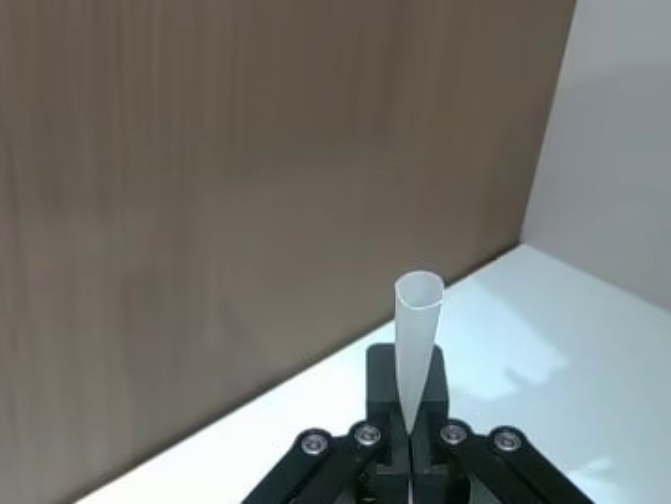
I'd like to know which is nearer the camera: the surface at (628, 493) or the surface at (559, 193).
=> surface at (628, 493)
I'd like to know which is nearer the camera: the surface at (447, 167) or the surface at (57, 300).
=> surface at (57, 300)
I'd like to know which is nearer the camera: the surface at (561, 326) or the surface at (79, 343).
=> surface at (79, 343)
